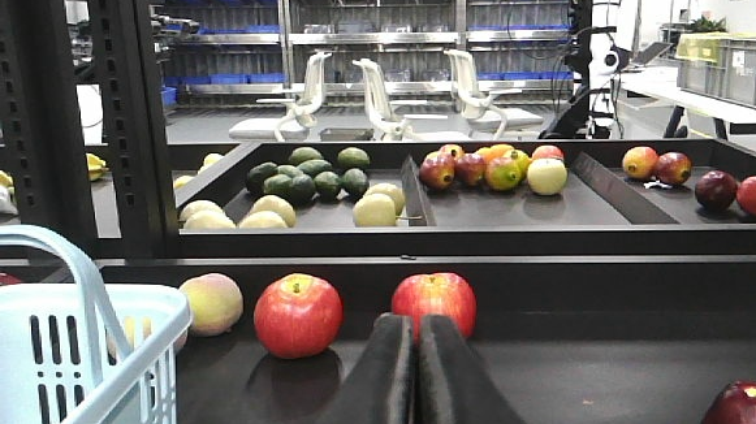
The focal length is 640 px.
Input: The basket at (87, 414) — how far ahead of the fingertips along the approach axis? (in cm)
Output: 21 centimetres
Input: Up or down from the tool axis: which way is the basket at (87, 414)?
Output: Down
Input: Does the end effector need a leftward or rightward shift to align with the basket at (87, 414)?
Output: Left
